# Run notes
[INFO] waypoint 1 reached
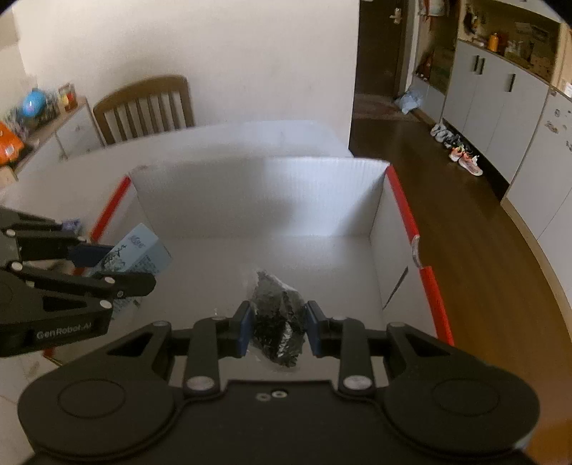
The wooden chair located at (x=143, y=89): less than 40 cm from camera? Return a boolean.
false
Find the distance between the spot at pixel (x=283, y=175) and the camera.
roughly 23.0 cm
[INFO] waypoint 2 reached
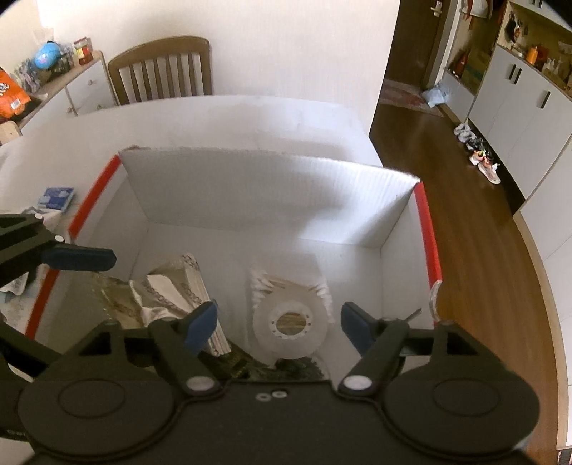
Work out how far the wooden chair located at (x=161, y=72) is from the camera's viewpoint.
roughly 79.6 cm
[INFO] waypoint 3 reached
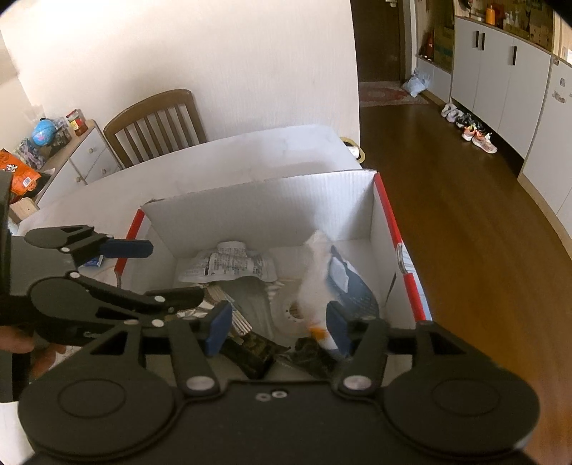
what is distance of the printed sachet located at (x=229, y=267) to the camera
roughly 27.5 cm
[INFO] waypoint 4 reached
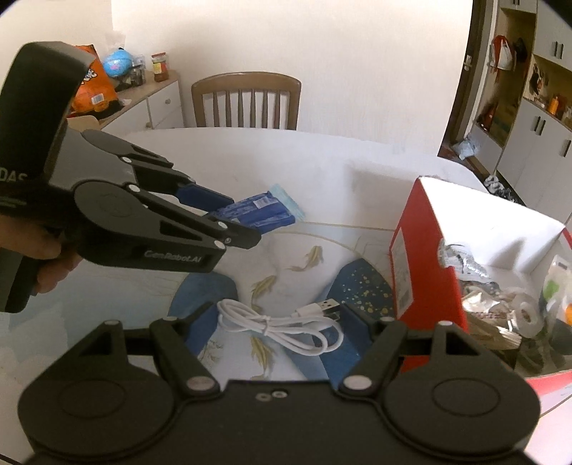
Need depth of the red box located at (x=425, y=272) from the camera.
roughly 18.2 cm
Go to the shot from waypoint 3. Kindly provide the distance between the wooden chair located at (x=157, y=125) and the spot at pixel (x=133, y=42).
roughly 39.6 cm
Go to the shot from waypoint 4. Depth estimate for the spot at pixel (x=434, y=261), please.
roughly 17.1 cm
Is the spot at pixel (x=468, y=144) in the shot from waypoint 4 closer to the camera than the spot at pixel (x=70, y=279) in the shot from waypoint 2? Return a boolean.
false
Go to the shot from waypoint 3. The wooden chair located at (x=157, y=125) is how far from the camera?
roughly 97.2 cm
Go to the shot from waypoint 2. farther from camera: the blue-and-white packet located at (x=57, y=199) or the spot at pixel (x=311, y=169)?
the blue-and-white packet located at (x=57, y=199)
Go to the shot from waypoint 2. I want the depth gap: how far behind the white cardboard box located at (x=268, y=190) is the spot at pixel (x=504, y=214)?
roughly 97.5 cm
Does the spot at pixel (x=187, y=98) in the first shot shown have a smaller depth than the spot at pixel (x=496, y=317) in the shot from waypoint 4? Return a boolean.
false
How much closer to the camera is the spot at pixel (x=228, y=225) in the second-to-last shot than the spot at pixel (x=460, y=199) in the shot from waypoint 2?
96.6 cm
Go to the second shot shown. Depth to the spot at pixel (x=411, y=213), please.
roughly 18.3 cm
